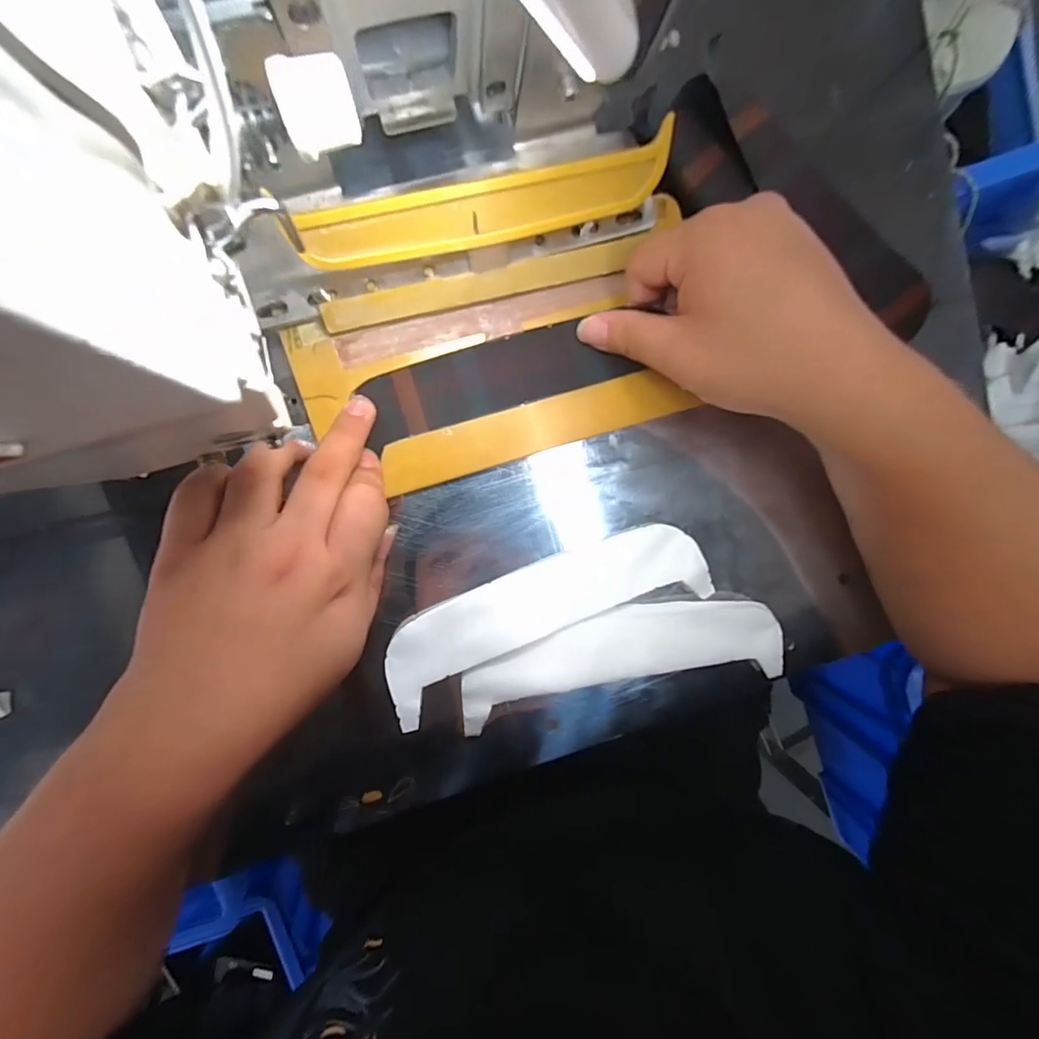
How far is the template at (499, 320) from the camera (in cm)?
26.4
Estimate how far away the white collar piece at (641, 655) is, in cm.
29.0
